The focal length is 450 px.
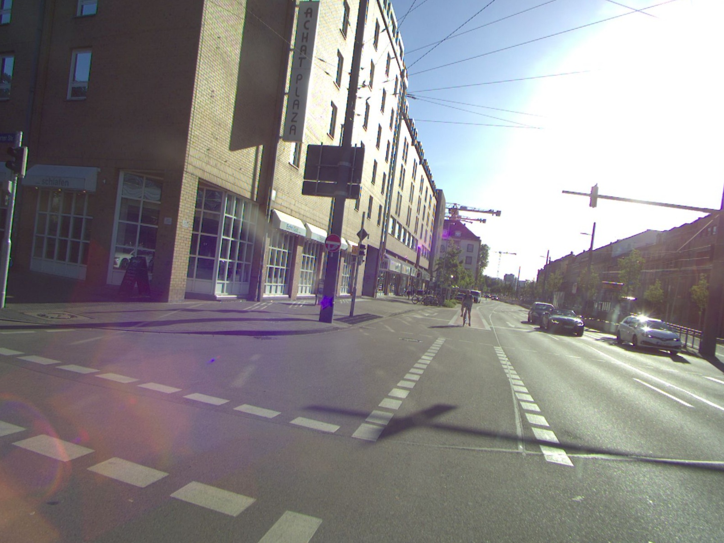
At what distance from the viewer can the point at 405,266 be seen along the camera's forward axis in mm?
54408

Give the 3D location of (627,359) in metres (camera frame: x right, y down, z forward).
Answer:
(9.57, 3.05, 16.07)

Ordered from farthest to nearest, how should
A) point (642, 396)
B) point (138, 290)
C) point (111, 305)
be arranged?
point (138, 290)
point (111, 305)
point (642, 396)

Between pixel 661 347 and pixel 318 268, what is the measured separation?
17.4 metres

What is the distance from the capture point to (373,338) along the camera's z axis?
13238 mm

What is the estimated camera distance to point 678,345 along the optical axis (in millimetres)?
19966

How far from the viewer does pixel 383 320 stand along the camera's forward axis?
2098 centimetres

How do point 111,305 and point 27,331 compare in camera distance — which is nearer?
point 27,331

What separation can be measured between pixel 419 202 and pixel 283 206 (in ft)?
146

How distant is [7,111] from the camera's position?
1641 centimetres

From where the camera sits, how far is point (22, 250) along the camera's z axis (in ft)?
51.7

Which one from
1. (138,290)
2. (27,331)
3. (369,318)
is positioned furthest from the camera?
(369,318)

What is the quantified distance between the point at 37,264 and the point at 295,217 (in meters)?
10.4

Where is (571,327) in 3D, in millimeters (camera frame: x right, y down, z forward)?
(11923, 3080, 25404)

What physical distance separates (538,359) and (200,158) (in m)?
11.9

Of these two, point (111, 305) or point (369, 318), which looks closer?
point (111, 305)

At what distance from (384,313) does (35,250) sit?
15.6 meters

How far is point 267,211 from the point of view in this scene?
61.2 ft

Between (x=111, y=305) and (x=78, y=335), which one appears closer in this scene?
(x=78, y=335)

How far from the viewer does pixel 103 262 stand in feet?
47.5

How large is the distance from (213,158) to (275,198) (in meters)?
4.60

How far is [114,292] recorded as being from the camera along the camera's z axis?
13.9 m

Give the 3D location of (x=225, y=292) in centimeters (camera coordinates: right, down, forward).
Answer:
(-515, 77, 1675)
